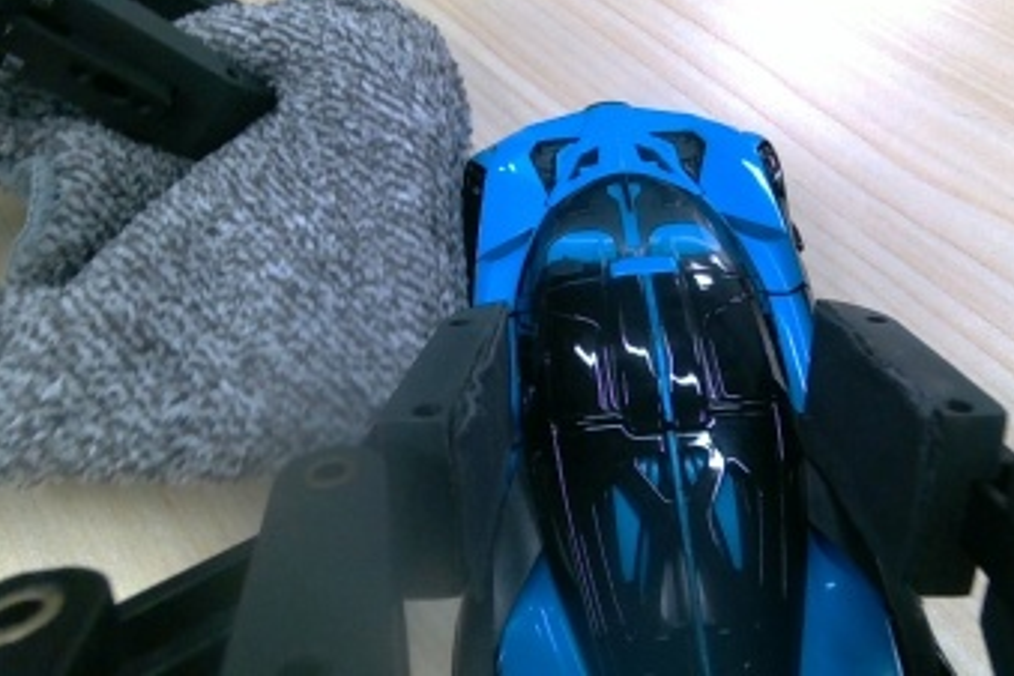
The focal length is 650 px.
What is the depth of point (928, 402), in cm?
6.7
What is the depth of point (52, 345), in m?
0.11
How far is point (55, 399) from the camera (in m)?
0.10
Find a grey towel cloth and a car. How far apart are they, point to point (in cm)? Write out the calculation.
Grey towel cloth: at (201, 330), depth ~ 11.0 cm
Car: at (680, 578), depth ~ 8.9 cm
Difference in the image plane ~ 8.6 cm
Depth difference = 11.0 - 8.9 = 2.1 cm
Distance = sqrt(difference in the image plane**2 + depth difference**2) = sqrt(8.6**2 + 2.1**2) = 8.9 cm
